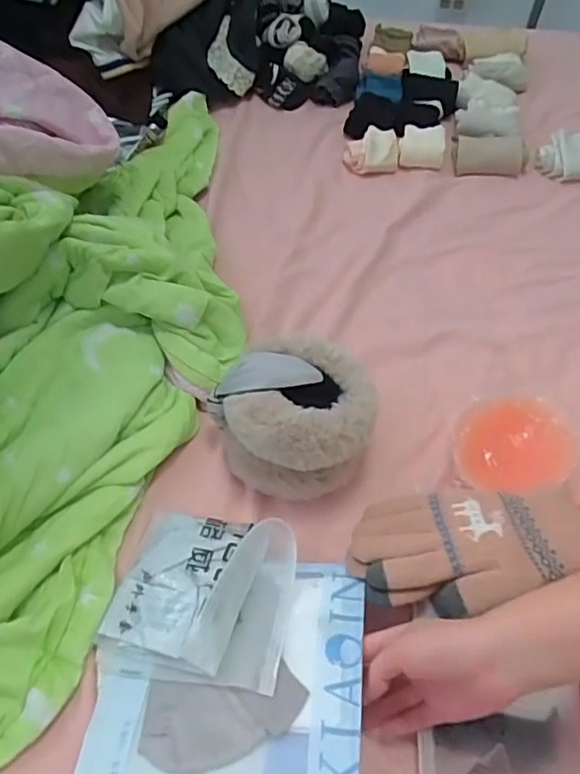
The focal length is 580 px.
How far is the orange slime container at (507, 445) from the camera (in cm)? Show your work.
Edge pixels: (454, 445), (574, 445)
Physical span ~ 12.0 cm
Apparent span = 574 - 454 = 120 px
Distance from the camera = focal length * physical span / apparent span = 580 * 12.0 / 120 = 58.0 cm
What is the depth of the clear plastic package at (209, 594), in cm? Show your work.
Edge pixels: (98, 630), (287, 628)
Physical span ~ 15.9 cm
Apparent span = sqrt((287 - 98)**2 + (630 - 628)**2) = 189 px
Distance from the camera = focal length * physical span / apparent span = 580 * 15.9 / 189 = 48.8 cm
